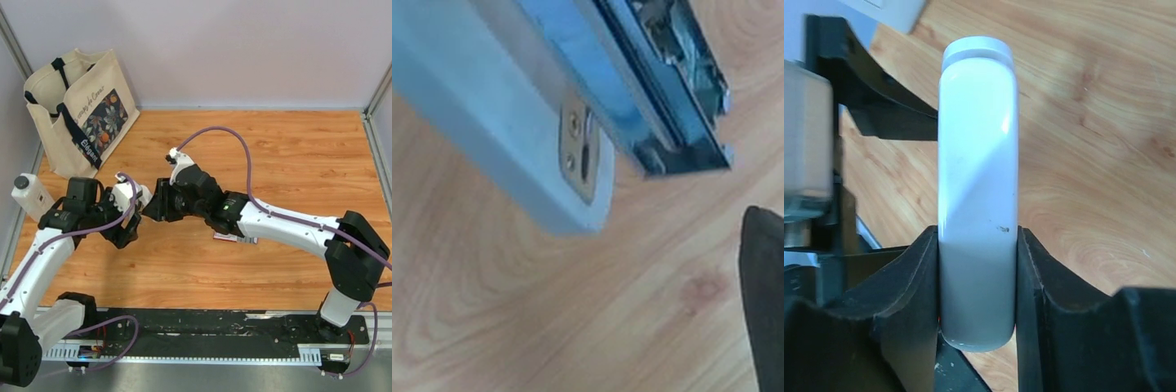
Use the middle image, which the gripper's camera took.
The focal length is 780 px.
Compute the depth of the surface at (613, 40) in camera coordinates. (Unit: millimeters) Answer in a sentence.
From the viewpoint of this photo, the surface at (613, 40) is 89 mm away.
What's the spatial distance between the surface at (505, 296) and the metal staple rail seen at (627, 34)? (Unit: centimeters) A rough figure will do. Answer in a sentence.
The segment joining the surface at (505, 296) and the metal staple rail seen at (627, 34) has a length of 17 cm.
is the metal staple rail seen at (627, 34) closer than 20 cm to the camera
yes
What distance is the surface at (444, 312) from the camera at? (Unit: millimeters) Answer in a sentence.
Measured from the camera, the surface at (444, 312) is 251 mm away.
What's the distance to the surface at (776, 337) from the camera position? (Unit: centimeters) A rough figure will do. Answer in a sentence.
The surface at (776, 337) has a depth from the camera of 13 cm.
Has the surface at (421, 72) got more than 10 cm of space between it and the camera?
no
